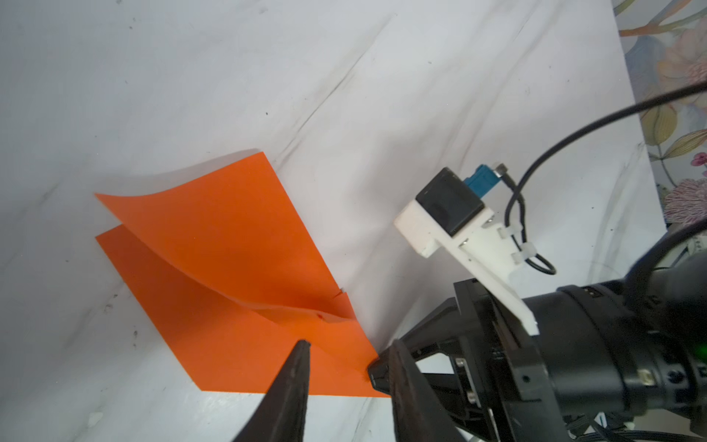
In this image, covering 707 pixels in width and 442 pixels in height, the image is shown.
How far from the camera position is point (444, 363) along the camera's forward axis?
21.2 centimetres

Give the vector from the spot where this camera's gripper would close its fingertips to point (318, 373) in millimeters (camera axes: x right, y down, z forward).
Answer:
(-20, 51, 76)

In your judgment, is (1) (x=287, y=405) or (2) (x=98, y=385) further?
(2) (x=98, y=385)

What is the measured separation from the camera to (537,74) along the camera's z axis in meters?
0.287

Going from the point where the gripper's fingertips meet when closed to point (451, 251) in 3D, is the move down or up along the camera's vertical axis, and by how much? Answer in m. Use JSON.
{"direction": "up", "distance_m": 0.032}

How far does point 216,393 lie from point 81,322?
7.7 cm

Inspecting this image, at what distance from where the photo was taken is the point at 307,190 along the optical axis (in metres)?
0.174

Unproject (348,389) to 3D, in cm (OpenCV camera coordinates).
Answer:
(-0.1, 11.7, 17.8)

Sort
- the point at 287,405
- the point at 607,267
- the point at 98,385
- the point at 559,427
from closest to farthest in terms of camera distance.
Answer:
the point at 287,405, the point at 559,427, the point at 98,385, the point at 607,267

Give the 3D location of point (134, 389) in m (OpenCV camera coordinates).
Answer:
(-0.115, 0.087, 0.132)

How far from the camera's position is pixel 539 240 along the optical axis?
271mm

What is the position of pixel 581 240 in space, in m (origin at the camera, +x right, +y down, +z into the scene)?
(0.284, 0.028, 0.302)

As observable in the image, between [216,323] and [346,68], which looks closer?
[216,323]

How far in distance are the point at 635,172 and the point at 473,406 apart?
450 mm

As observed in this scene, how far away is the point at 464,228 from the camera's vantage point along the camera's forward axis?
0.138 meters

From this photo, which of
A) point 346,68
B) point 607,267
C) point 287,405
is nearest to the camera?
point 287,405

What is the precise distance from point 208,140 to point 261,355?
0.427ft

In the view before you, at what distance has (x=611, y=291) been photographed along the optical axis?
5.46 inches

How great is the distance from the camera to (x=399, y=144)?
206mm

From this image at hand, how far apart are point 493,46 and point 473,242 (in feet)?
0.761

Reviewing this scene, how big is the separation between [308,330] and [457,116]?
0.216m

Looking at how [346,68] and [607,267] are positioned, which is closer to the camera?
[346,68]

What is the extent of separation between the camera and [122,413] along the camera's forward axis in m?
0.130

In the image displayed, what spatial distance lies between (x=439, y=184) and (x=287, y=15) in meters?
0.155

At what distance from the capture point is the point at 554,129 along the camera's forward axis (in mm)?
294

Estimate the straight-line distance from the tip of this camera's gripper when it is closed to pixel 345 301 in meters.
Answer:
0.086

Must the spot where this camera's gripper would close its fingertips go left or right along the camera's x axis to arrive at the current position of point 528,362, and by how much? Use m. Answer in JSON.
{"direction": "right", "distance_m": 0.080}
